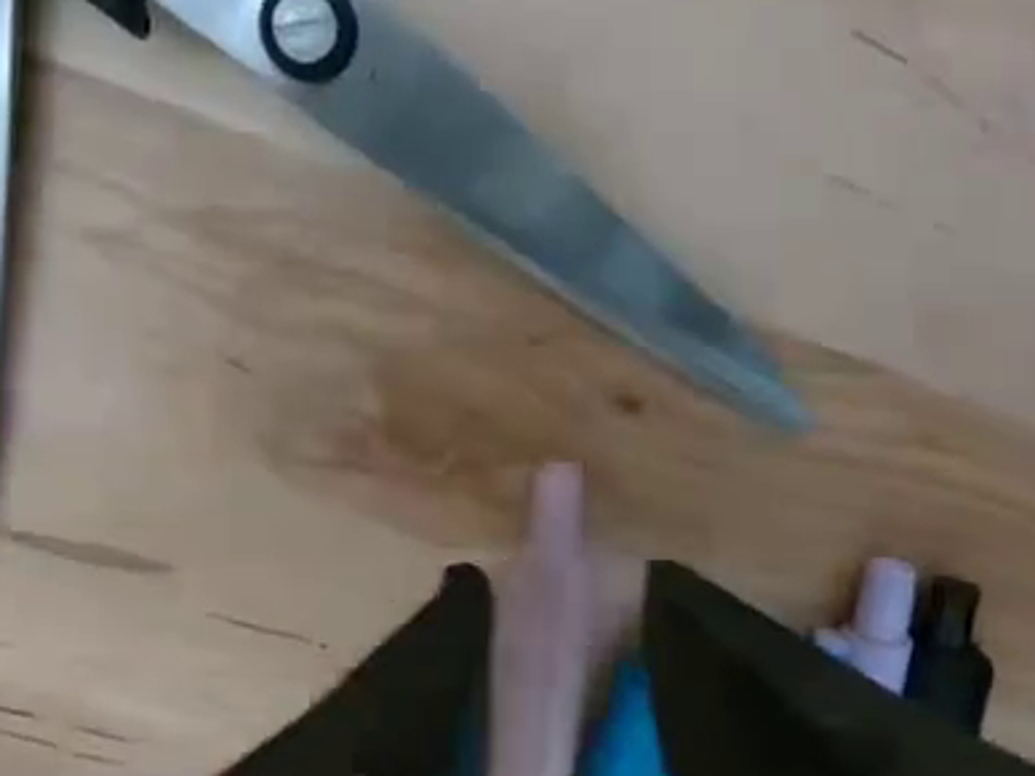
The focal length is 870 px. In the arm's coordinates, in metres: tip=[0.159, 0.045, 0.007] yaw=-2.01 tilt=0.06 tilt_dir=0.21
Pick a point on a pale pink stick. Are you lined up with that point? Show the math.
Pale pink stick: pixel (553, 534)
Spot straight below the gripper: (565, 547)
Offset right in the image ~ -0.002 m
Offset up in the image ~ 0.002 m
Image right, in the arm's axes = (cos(yaw), sin(yaw)) = (cos(-2.01), sin(-2.01)) = (-0.425, -0.905)
Image up, in the arm's axes = (-sin(yaw), cos(yaw)) = (0.905, -0.425)
Move = offset right * image right + offset up * image up = -0.002 * (-0.425, -0.905) + 0.002 * (0.905, -0.425) = (0.003, 0.001) m
Target = tip + move = (0.159, 0.045) + (0.003, 0.001) = (0.162, 0.046) m
Length of the move = sqrt(0.003**2 + 0.001**2) = 0.003 m
Lined up (within 0.02 m)? 0.003 < 0.02, so yes
